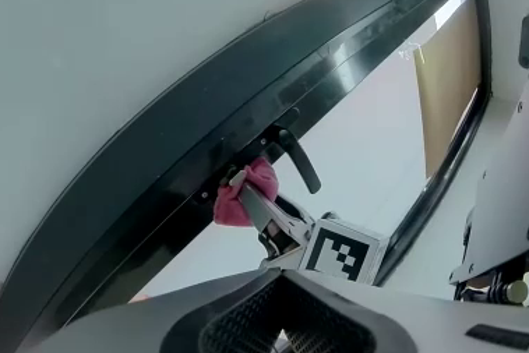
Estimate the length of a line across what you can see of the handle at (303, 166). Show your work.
Real size ~ 9.3 cm
Endpoints: (279, 130), (319, 189)
Size in pixels = sqrt((319 - 279)**2 + (189 - 130)**2) = 71 px
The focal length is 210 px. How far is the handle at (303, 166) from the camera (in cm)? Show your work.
Distance = focal length * real size / size in pixels = 210 * 9.3 / 71 = 27.5 cm
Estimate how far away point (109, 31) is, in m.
0.150
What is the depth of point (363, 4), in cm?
23.7
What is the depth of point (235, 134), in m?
0.211
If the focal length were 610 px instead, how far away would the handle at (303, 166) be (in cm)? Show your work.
Distance = focal length * real size / size in pixels = 610 * 9.3 / 71 = 79.9 cm
